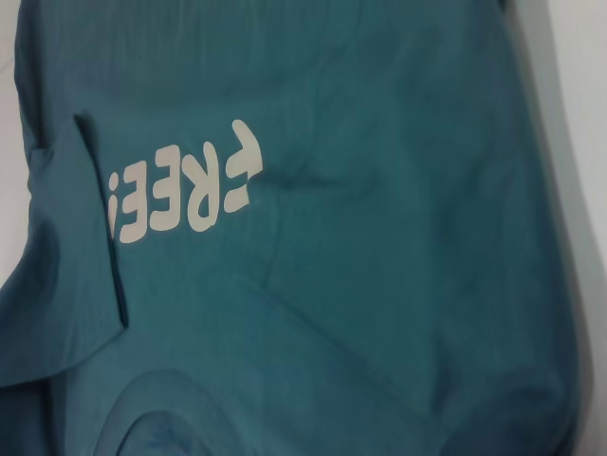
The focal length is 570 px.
The distance from the camera to the spot at x=413, y=433 is 22.3cm.
The distance from the camera to the spot at x=101, y=198 is 42.6cm.
The distance from the camera to the spot at x=338, y=110 is 26.6cm.
The distance from the camera to the spot at x=201, y=93 is 34.9cm.
